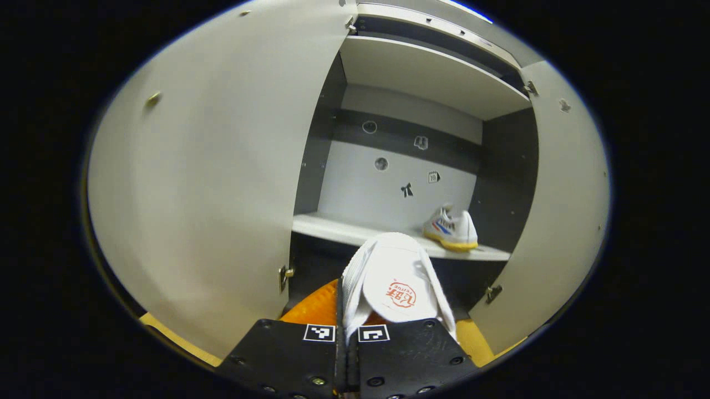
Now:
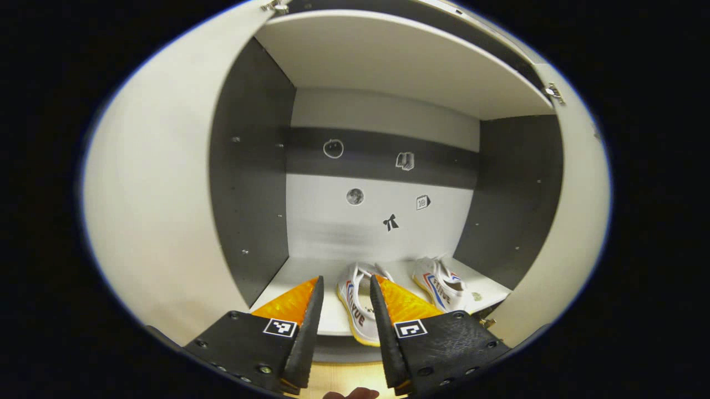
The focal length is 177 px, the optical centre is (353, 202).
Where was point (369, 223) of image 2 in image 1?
[390, 188]
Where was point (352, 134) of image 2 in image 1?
[384, 119]
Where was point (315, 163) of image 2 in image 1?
[354, 135]
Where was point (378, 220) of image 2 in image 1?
[397, 186]
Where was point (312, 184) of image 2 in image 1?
[349, 150]
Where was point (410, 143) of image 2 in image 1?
[427, 131]
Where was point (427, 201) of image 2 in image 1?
[437, 177]
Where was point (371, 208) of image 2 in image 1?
[393, 175]
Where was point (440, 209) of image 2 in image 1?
[447, 185]
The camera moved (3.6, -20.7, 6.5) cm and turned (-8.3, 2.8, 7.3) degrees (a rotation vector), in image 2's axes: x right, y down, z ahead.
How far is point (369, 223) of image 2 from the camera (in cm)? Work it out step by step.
In image 1: (390, 188)
Lens distortion: small
Without the rotation = (390, 188) rotated by (8.3, -2.8, -7.3) degrees = (378, 158)
Parallax in y = 158 - 223 = -65 px
Pixels from centre = 158 - 202 = -44 px
Depth = (focal length * move down - pixels from centre * move ahead) / parallax = (177 * (-20.7) - (-44) * 6.5) / (-65) = (-3663.9 - (-286)) / (-65) = -3377.9 / (-65) = 52.0 cm
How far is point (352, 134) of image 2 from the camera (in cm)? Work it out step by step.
In image 1: (384, 119)
Lens distortion: too large to triangulate
Estimated depth ≈ 40.7 cm
